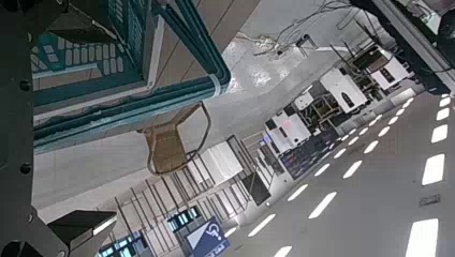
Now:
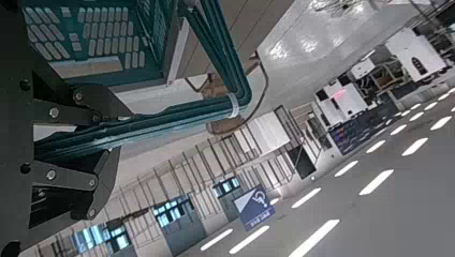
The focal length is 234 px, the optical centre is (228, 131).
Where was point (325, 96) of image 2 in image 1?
[274, 126]
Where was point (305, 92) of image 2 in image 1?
[254, 122]
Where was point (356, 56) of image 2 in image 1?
[298, 90]
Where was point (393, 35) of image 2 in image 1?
[325, 73]
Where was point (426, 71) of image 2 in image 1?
[353, 104]
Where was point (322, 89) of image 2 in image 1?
[270, 119]
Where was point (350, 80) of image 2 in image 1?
[294, 111]
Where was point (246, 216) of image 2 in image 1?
[199, 252]
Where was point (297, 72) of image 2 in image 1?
[245, 105]
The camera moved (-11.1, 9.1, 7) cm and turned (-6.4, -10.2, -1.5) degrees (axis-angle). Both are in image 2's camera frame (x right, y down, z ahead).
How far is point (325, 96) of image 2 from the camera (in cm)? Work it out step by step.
Same point in image 1: (274, 126)
Lens distortion: small
Corrected for the turn = (274, 126) rotated by (6.4, 10.2, 1.5) degrees = (320, 100)
Parallax in x = 320 - 325 = -5 px, too small to triangulate
Depth by eye: about 640.2 cm
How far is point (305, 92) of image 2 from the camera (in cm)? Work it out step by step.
Same point in image 1: (254, 122)
Lens distortion: small
Corrected for the turn = (254, 122) rotated by (6.4, 10.2, 1.5) degrees = (299, 96)
Parallax in x = 299 - 305 = -6 px, too small to triangulate
Depth by eye: about 592.8 cm
